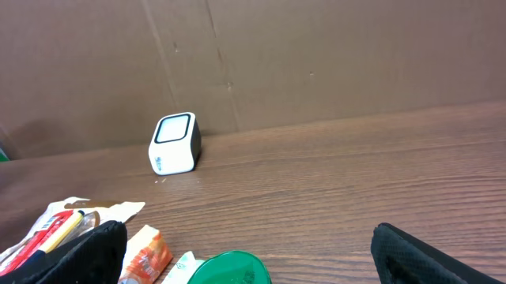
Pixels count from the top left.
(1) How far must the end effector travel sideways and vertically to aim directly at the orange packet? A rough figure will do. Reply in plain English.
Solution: 117 millimeters to the left and 167 millimeters down, then it's aligned.
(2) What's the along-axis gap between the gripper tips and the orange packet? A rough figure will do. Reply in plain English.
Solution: 137 millimeters in the pointing direction.
